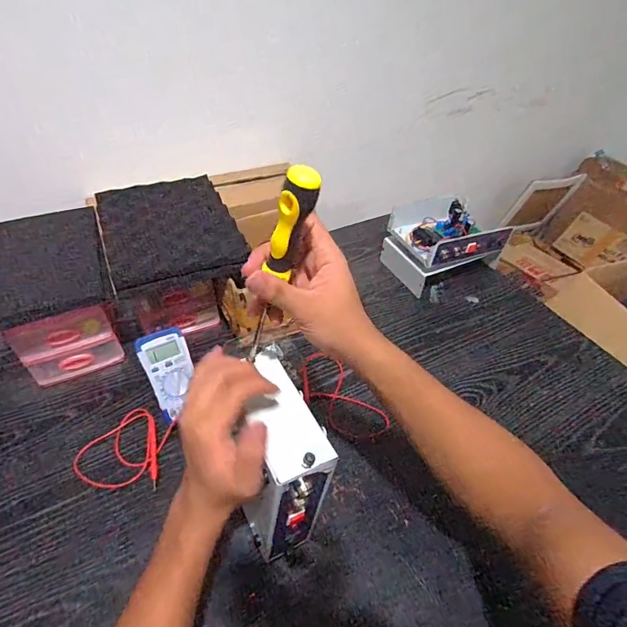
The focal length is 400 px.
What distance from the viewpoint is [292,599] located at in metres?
0.455

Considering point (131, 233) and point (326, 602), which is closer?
point (326, 602)

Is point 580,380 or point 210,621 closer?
point 210,621

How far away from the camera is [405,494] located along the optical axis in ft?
1.775

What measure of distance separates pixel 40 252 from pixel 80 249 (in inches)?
2.07

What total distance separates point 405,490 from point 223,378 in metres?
0.340

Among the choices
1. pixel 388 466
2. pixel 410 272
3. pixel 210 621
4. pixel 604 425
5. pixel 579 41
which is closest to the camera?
pixel 210 621

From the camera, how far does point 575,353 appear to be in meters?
0.674

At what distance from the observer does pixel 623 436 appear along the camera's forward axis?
0.613 metres

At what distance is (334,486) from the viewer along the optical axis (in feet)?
1.785

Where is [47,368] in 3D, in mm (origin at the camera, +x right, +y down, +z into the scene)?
(-414, 85, 627)

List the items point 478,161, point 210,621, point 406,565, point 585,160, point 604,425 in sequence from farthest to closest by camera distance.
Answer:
point 478,161
point 585,160
point 604,425
point 406,565
point 210,621

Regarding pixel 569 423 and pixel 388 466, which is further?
pixel 569 423

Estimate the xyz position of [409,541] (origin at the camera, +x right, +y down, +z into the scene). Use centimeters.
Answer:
(11.9, 28.2, 49.8)

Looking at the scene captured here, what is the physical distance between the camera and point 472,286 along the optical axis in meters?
0.817

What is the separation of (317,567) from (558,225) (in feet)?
5.780

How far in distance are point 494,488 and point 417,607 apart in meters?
0.202

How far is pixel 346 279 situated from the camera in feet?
1.183

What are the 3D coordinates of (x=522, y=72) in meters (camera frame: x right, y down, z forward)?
(0.865, -0.997, 1.665)

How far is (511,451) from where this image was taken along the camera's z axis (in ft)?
1.239

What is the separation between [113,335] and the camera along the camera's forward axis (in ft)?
2.112

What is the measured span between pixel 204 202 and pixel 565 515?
63.9 cm

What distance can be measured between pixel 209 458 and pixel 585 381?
0.620 m
